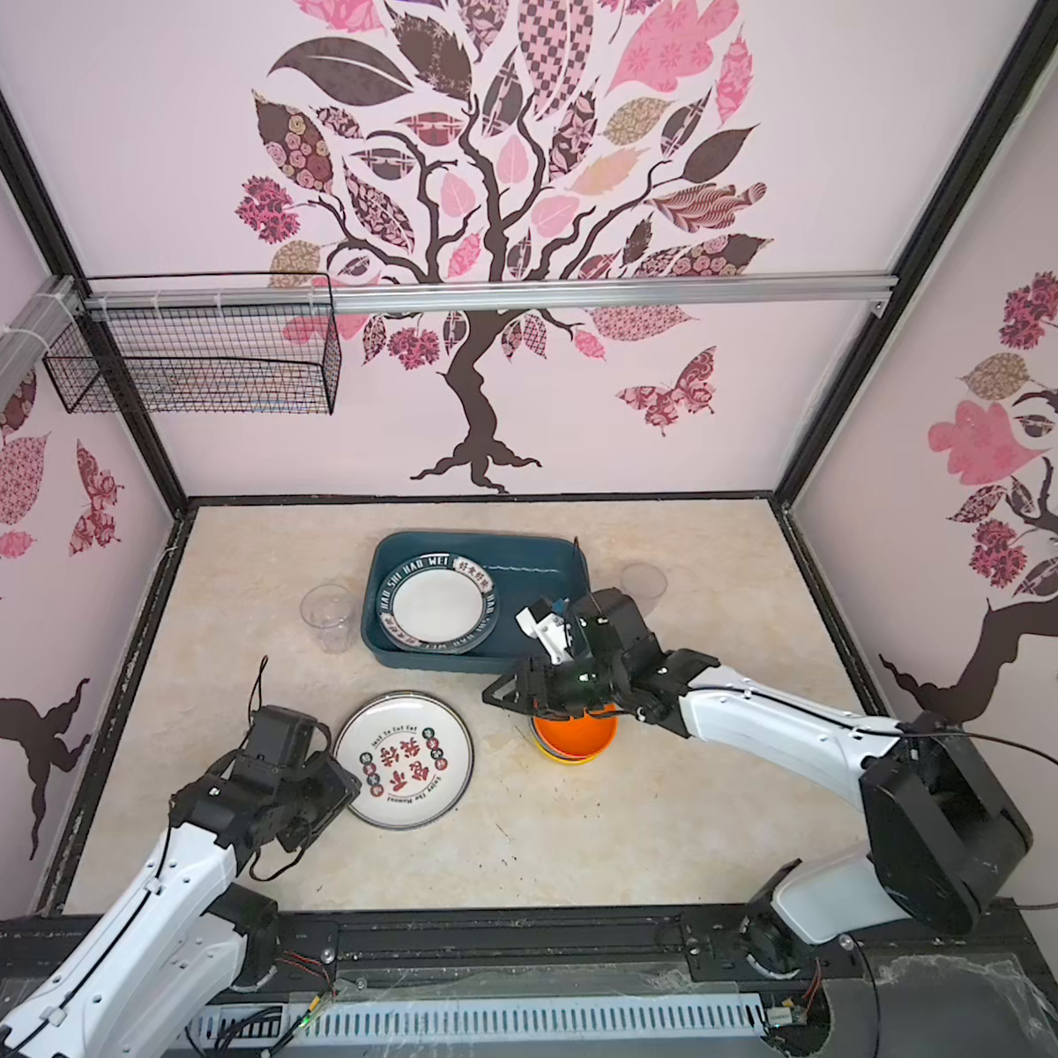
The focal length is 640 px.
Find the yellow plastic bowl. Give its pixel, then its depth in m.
(562, 760), 0.849 m
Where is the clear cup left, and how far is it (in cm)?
(329, 607), 104.7 cm
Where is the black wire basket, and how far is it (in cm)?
(100, 363), 99.6 cm
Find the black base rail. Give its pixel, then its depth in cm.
(978, 979), 73.8 cm
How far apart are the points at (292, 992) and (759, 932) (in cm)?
52.2
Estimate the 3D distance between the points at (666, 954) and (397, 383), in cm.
91.1
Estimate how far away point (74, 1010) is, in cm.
43.2
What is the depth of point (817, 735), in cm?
50.7
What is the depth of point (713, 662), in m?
0.637
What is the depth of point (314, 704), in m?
0.983
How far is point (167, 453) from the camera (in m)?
1.176
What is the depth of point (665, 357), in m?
1.064
